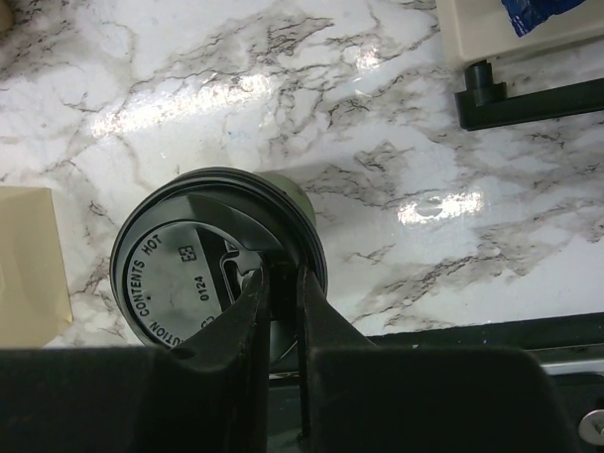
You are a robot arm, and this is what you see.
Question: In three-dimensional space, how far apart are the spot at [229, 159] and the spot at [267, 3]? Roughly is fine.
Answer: I'd say 10 centimeters.

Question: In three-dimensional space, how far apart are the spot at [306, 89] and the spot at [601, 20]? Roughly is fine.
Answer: I'd say 15 centimeters.

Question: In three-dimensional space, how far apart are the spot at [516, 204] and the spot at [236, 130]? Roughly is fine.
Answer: I'd say 18 centimeters.

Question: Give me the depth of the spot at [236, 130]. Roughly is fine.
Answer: It's roughly 25 centimeters from the lens.

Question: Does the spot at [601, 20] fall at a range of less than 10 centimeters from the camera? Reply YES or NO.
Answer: NO

